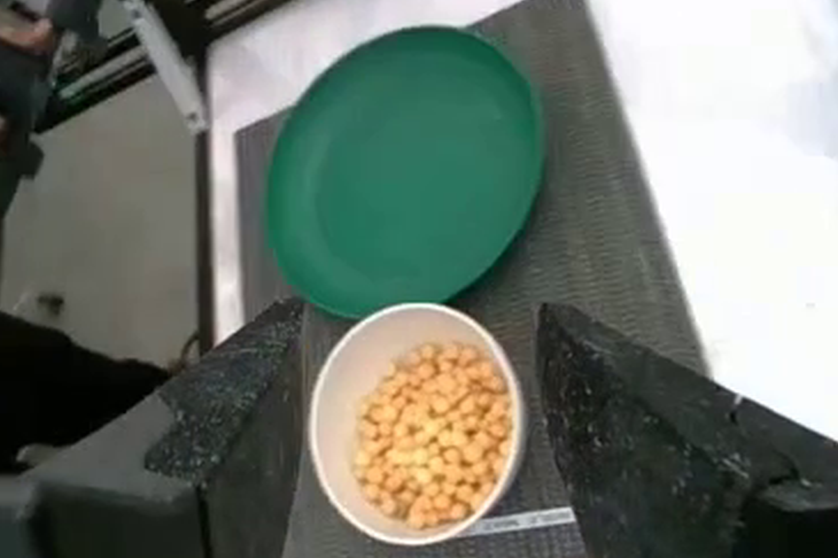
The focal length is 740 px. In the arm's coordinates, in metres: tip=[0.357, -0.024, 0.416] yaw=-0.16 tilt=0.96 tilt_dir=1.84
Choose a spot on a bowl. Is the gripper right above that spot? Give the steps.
Bowl: at (416, 324)
Going straight down, the gripper lands at: (747, 528)
Gap right in the image ≈ -0.181 m
Gap up in the image ≈ 0.139 m
Image right, in the arm's axes = (cos(yaw), sin(yaw)) = (cos(-0.16), sin(-0.16)) = (0.987, -0.159)
Image up, in the arm's axes = (-sin(yaw), cos(yaw)) = (0.159, 0.987)
Move = gap right × image right + gap up × image up = -0.181 × (0.987, -0.159) + 0.139 × (0.159, 0.987) = (-0.157, 0.166) m
Goal = tip + move = (0.357, -0.024) + (-0.157, 0.166) = (0.200, 0.142) m
Distance to move = √((-0.157)² + 0.166²) = 0.228 m
Lined up (within 0.02 m)? 0.228 ≥ 0.02, so no
